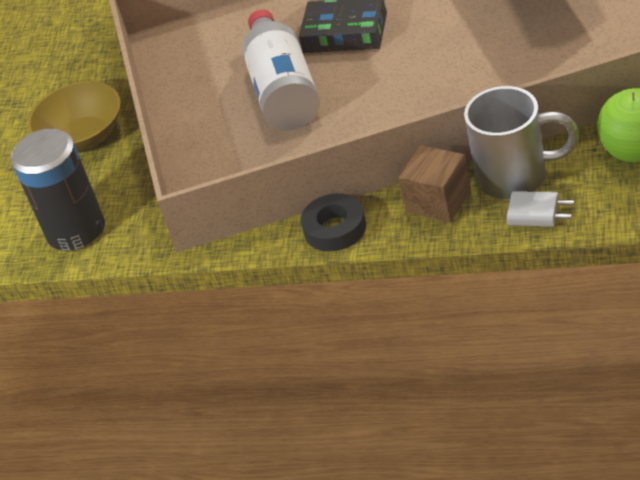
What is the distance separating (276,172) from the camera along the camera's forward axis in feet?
5.298

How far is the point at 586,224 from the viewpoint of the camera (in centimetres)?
156.9

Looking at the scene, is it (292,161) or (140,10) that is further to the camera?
(140,10)

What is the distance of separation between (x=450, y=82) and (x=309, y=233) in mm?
270

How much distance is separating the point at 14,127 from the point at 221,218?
35.3 cm

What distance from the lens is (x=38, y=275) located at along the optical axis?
5.490ft

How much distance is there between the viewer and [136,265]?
165.5 centimetres

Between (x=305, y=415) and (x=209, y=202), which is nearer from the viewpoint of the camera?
(x=209, y=202)

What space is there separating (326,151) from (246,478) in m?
0.969

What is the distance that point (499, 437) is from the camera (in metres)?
2.418

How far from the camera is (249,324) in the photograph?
2.684m

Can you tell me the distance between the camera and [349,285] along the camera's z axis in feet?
8.864

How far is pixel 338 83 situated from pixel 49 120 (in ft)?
1.099

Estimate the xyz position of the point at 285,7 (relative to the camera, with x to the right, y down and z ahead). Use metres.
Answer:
(-0.041, -0.279, 1.913)

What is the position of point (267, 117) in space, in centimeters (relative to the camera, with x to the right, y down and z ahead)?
(-5.7, -13.3, 173.2)

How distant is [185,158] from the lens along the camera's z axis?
175.4 cm

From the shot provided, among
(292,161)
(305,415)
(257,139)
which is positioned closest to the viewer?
(292,161)
